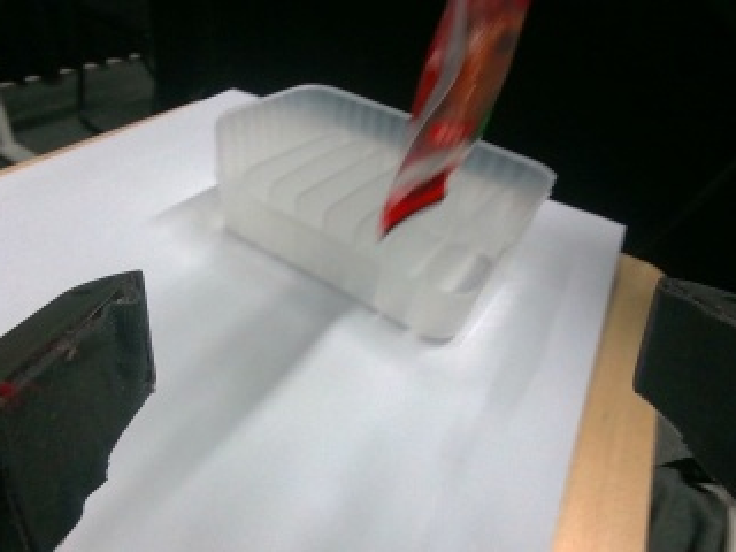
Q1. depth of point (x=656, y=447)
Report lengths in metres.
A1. The camera is 0.335 metres from point (x=656, y=447).

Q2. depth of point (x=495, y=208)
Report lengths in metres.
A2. The camera is 0.406 metres from point (x=495, y=208).

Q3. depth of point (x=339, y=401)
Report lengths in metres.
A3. The camera is 0.298 metres from point (x=339, y=401).

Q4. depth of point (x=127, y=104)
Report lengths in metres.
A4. The camera is 2.107 metres from point (x=127, y=104).

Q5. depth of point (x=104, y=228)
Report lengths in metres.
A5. The camera is 0.388 metres from point (x=104, y=228).

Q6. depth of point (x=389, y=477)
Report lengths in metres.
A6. The camera is 0.266 metres from point (x=389, y=477).

